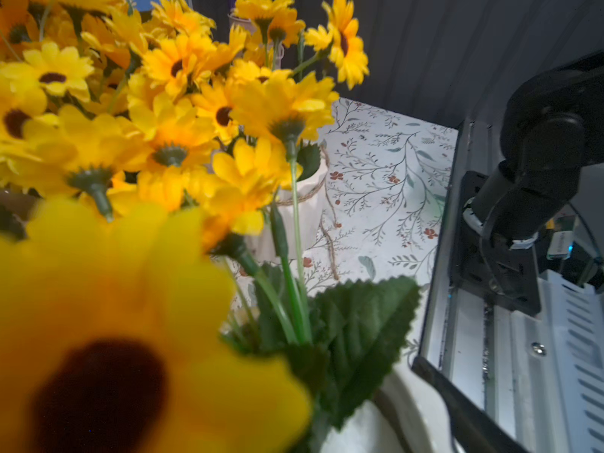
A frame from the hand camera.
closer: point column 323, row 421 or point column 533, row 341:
point column 323, row 421
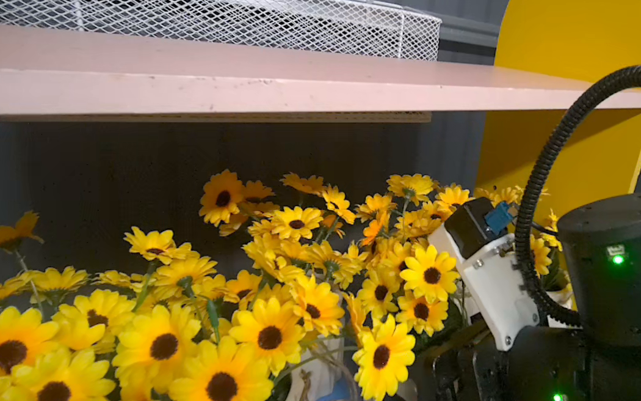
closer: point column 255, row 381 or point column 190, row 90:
point column 190, row 90
